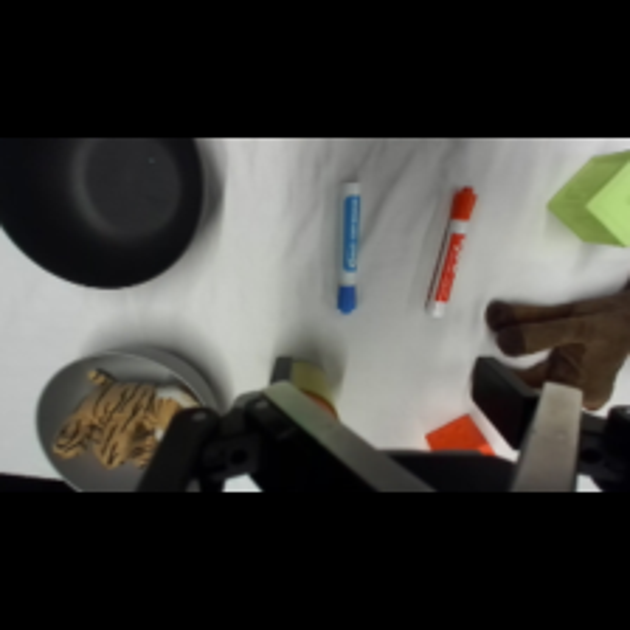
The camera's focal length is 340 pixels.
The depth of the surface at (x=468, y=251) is 12.9 inches.
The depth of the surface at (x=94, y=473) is 14.0 inches.
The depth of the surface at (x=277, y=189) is 12.4 inches.
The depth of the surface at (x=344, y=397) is 14.6 inches.
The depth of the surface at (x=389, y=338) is 13.9 inches.
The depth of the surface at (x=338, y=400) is 14.7 inches.
